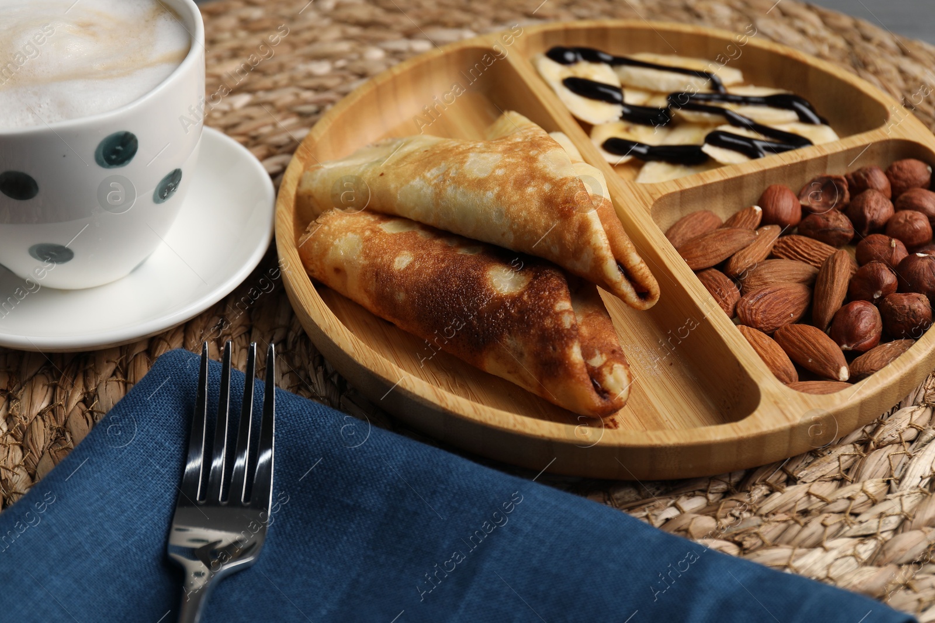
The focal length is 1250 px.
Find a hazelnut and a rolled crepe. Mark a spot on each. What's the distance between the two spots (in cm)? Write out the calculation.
Hazelnut: at (827, 228), depth ≈ 36.7 cm
Rolled crepe: at (493, 200), depth ≈ 34.2 cm
Offset in the image plane ≈ 9.9 cm
Depth offset = 36.7 − 34.2 = 2.5 cm
Distance = √(offset in the image plane² + depth offset²) = √(9.9² + 2.5²) = 10.2 cm
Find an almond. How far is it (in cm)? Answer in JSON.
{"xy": [813, 350], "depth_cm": 33.3}
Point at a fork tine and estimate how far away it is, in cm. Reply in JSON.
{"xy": [266, 441], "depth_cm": 30.3}
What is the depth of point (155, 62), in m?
0.326
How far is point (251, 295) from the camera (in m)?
0.365
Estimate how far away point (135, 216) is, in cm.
33.7
